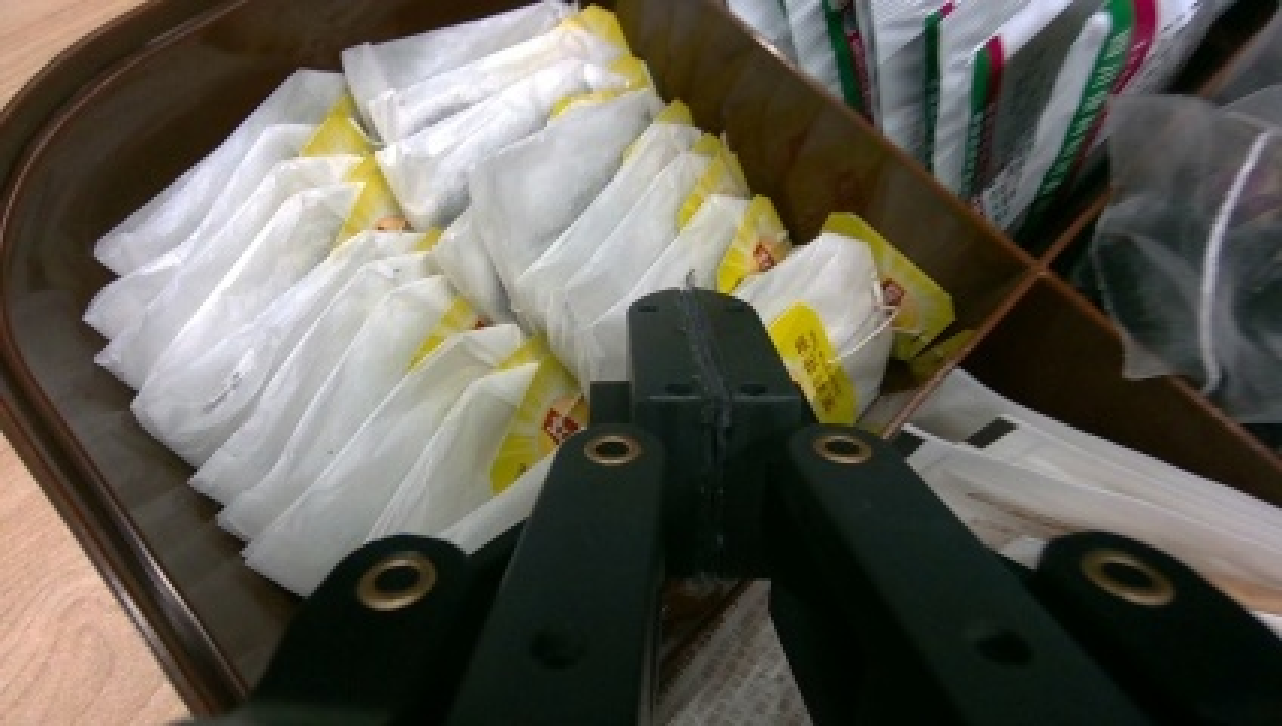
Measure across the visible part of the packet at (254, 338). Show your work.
Actual size ≈ 4.7 cm
Edge pixels: (156, 437), (357, 236)
Size in the image = √((357 - 156)² + (437 - 236)²) = 284 px
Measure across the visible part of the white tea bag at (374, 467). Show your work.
Actual size ≈ 5.7 cm
Edge pixels: (273, 578), (507, 324)
Size in the image = √((507 - 273)² + (578 - 324)²) = 345 px
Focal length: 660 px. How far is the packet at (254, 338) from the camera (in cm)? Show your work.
Distance from the camera = focal length · actual size / size in the image = 660 · 4.7 / 284 = 10.9 cm
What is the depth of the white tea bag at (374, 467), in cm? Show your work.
Distance from the camera = focal length · actual size / size in the image = 660 · 5.7 / 345 = 10.9 cm
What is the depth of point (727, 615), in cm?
9.9
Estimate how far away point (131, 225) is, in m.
0.112
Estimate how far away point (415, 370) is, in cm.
11.6
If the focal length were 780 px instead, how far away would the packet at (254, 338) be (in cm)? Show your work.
Distance from the camera = focal length · actual size / size in the image = 780 · 4.7 / 284 = 12.9 cm
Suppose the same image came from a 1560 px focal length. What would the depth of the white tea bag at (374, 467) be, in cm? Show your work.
Distance from the camera = focal length · actual size / size in the image = 1560 · 5.7 / 345 = 25.8 cm
